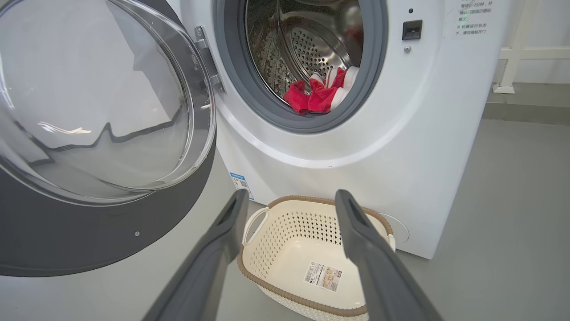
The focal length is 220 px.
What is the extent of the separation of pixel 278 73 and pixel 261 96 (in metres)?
0.218

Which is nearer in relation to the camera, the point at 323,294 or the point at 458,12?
the point at 458,12

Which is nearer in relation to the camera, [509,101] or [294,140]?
[294,140]

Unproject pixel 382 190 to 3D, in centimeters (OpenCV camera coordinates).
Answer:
(19.0, 5.8, 41.9)

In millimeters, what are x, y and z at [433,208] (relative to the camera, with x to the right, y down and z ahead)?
(263, 85, 381)

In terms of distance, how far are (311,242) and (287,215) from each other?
9.7 cm

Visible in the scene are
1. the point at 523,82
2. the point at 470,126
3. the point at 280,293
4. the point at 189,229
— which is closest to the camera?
the point at 470,126

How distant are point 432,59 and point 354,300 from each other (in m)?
0.447

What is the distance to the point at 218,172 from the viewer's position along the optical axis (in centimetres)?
92.4

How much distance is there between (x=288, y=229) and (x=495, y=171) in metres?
0.641

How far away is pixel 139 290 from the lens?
0.565 m

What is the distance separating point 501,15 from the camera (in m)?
0.207

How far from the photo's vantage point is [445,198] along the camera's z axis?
1.167 feet

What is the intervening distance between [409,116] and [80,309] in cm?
88.4

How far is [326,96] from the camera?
459mm

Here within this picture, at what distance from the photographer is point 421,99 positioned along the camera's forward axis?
11.60 inches

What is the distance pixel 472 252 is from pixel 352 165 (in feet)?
1.138

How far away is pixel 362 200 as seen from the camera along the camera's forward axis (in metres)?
0.463

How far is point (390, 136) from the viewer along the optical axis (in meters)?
0.350

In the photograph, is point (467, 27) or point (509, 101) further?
point (509, 101)

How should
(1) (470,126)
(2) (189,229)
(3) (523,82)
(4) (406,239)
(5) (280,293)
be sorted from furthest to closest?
(3) (523,82) > (2) (189,229) > (4) (406,239) > (5) (280,293) > (1) (470,126)

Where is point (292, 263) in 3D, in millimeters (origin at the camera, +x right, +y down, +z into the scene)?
(21, 254, 539)

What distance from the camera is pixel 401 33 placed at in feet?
0.909
